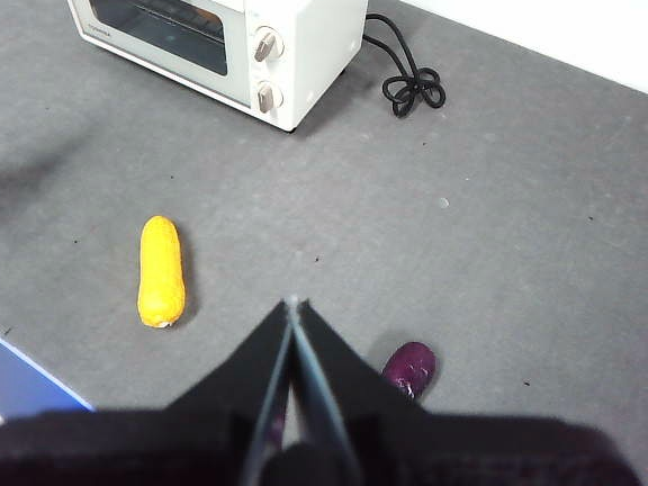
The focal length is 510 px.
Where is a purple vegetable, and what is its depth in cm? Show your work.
Pixel: (408, 370)
Edge pixels: (394, 354), (430, 380)
Size in pixels = √((430 − 394)² + (380 − 354)²) = 44 px
True size ≈ 4.0 cm
Depth = focal length × true size / size in pixels = 510 × 4.0 / 44 = 46.4 cm
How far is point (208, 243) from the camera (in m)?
0.586
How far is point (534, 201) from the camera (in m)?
0.643
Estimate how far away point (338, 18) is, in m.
0.622
